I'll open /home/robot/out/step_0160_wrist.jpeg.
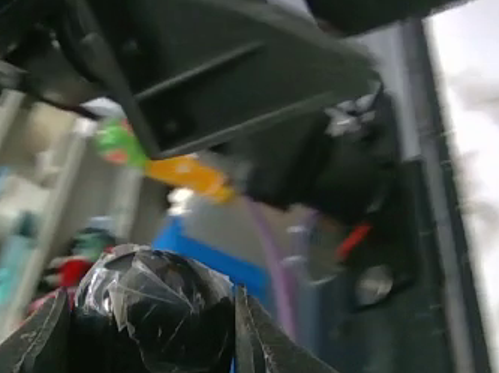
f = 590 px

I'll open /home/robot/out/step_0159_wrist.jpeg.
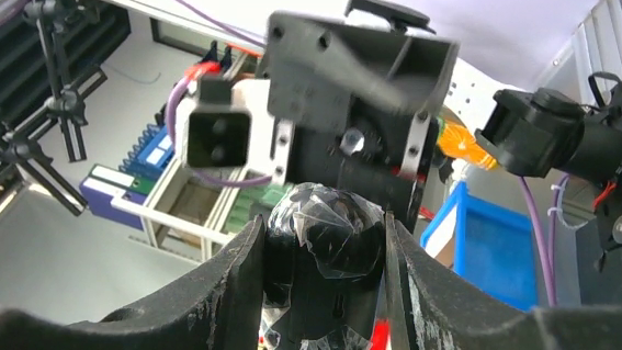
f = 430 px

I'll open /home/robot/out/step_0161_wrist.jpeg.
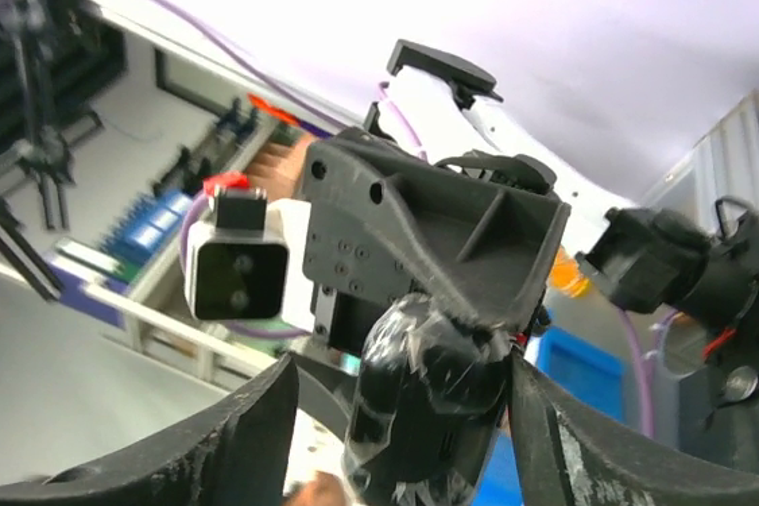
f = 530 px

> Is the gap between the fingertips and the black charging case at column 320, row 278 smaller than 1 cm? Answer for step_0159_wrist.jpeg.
no
